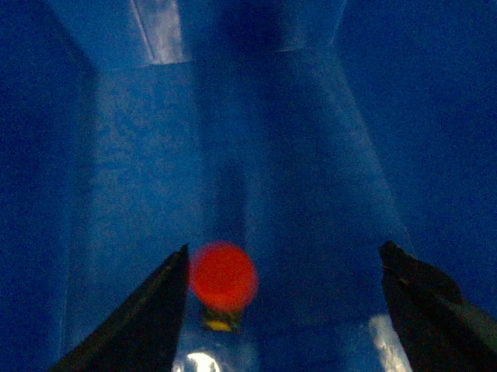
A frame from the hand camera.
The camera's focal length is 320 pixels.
remaining end effector advance to the large deep blue bin: 250 mm
the large deep blue bin lateral offset from jaws: Right by 51 mm
